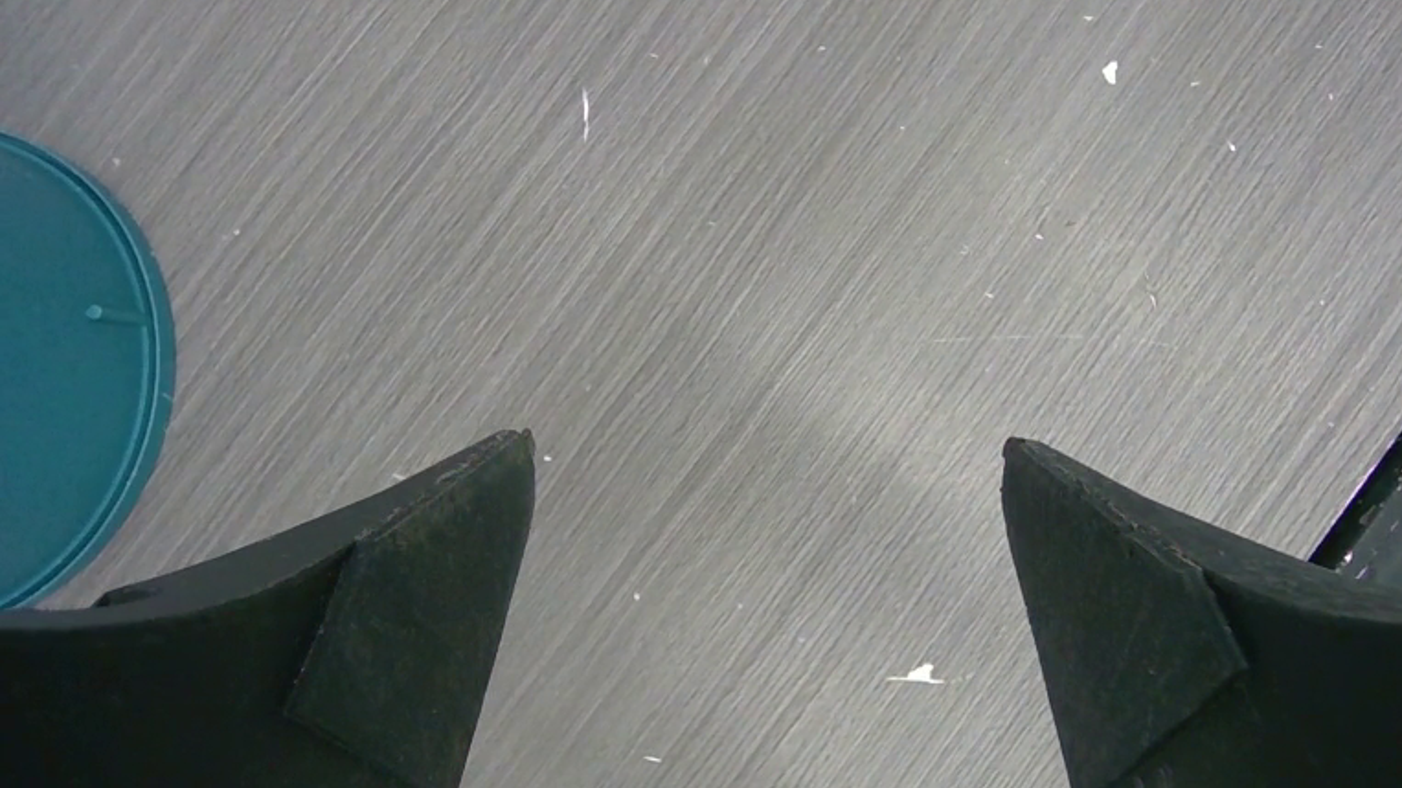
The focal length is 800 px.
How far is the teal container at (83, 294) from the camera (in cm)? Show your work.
Physical size ≈ 17.9 cm
Opposite edges: (87, 175), (87, 561)
Size in the image = 561 − 175 = 386 px
Distance = focal length × physical size / size in the image = 800 × 17.9 / 386 = 37.1 cm
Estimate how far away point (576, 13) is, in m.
0.374
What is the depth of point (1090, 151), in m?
0.354
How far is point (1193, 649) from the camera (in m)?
0.081
